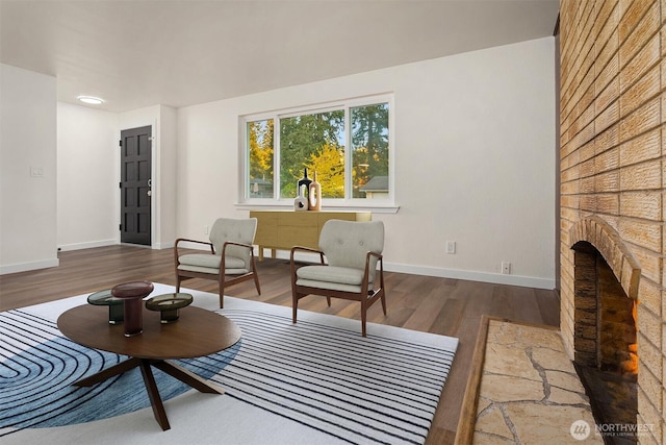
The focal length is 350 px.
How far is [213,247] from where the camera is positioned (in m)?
3.56

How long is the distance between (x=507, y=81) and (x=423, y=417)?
359cm

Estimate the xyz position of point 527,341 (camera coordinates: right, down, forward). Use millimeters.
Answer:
(1199, 733, 2146)

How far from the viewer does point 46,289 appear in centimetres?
355

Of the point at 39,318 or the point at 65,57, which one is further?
the point at 65,57

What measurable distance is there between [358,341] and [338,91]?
359cm

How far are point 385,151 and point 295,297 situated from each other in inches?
106

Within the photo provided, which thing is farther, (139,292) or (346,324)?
(346,324)

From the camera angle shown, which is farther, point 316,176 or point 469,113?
point 316,176

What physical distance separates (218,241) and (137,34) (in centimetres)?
228

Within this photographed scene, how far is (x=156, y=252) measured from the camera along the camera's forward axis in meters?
5.91

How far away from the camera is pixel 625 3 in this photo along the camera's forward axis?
106 cm

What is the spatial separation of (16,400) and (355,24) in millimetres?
3642

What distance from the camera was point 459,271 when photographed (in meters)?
4.05

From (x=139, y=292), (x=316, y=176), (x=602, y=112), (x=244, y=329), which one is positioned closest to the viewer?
(x=602, y=112)

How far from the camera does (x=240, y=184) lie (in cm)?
579

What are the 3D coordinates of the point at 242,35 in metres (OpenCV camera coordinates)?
(-0.93, -1.92, 3.59)

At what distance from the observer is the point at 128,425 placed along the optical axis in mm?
1392

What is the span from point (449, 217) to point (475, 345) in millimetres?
2128

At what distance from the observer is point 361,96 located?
4.65m

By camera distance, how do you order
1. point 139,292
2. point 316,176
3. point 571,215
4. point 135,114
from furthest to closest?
point 135,114, point 316,176, point 571,215, point 139,292

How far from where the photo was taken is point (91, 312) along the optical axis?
6.13ft

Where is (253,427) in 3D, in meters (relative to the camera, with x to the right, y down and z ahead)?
(-0.32, 0.82, 1.39)
